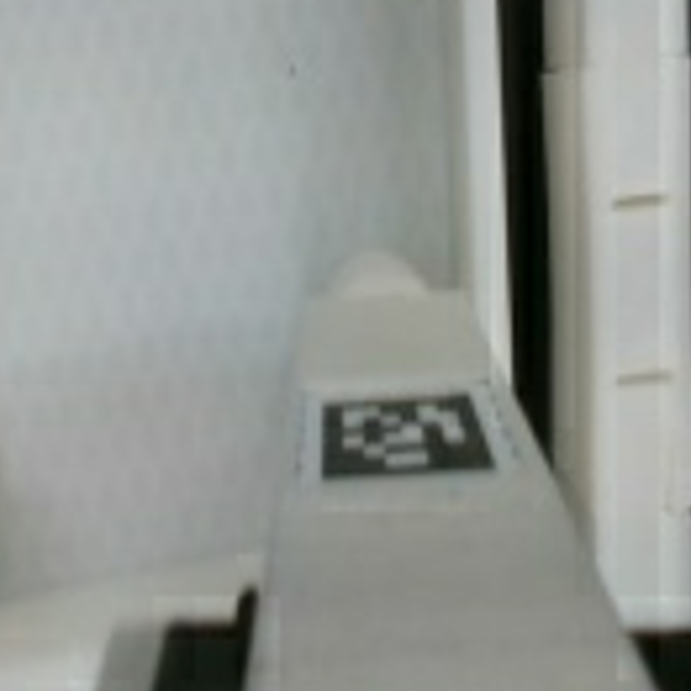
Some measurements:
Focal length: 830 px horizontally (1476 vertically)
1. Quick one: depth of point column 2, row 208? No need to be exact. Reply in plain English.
Point column 2, row 208 appears at a camera distance of 18 centimetres.
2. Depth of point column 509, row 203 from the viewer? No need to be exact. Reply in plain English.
The depth of point column 509, row 203 is 18 centimetres.
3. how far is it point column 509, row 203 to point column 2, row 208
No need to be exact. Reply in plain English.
Measured point to point, point column 509, row 203 and point column 2, row 208 are 11 centimetres apart.
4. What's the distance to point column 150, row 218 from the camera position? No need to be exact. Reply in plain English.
The depth of point column 150, row 218 is 18 centimetres.
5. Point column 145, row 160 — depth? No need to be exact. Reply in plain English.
Point column 145, row 160 has a depth from the camera of 18 centimetres.
